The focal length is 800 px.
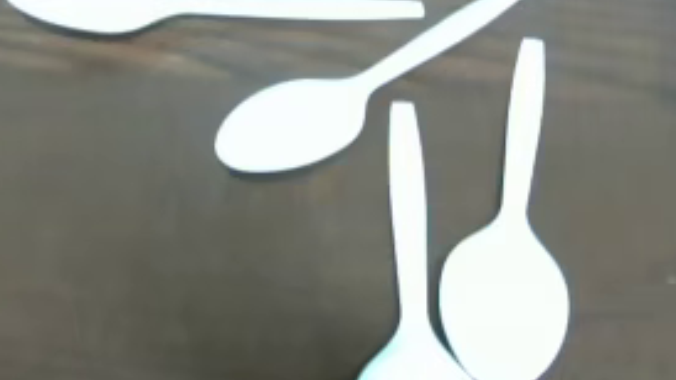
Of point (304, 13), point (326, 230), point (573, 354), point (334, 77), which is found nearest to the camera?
point (573, 354)

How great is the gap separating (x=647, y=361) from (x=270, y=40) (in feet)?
0.596

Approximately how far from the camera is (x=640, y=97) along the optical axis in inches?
12.73

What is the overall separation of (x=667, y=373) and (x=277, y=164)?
13.5 centimetres

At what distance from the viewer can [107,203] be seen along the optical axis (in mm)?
265

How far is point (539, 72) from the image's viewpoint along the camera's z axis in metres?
0.328

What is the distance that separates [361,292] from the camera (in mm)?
252

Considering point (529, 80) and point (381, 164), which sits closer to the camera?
point (381, 164)

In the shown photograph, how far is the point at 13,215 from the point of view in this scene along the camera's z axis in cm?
25.8

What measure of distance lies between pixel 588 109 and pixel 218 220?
5.81 inches

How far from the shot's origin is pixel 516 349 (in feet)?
0.766

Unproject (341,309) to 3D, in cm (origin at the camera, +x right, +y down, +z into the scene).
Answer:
(0.0, 3.7, 24.8)

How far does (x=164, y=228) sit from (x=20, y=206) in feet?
0.165

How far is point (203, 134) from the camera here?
290 mm

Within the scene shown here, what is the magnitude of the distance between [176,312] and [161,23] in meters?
0.140

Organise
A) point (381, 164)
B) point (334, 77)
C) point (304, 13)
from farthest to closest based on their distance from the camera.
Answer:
point (304, 13)
point (334, 77)
point (381, 164)

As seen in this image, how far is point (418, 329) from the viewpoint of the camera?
0.241 meters

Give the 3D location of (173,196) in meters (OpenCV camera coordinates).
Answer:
(-0.057, 0.002, 0.270)

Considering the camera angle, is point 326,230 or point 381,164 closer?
point 326,230

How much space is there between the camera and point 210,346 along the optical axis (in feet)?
0.768

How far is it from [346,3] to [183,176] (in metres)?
0.116

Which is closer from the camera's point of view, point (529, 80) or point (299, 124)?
point (299, 124)

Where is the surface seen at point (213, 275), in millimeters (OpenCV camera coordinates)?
(-40, 27, 251)
